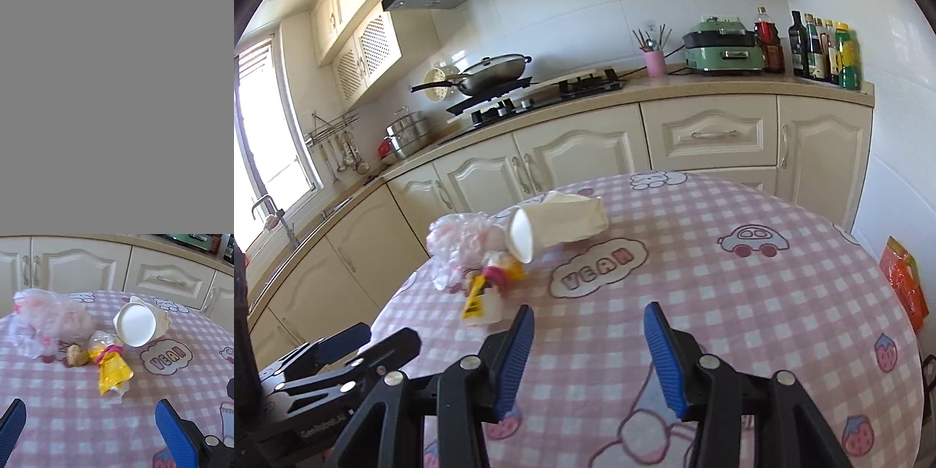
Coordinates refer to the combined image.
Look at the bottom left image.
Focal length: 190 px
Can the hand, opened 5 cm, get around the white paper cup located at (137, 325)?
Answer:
no
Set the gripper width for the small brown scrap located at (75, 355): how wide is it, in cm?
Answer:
2.7 cm
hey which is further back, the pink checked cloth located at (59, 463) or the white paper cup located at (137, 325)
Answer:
the white paper cup
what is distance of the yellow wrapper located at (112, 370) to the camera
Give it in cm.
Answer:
19.0 cm
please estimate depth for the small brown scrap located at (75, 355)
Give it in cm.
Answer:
22.9 cm
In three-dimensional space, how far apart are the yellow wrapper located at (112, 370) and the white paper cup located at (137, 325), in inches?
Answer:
3.0 in
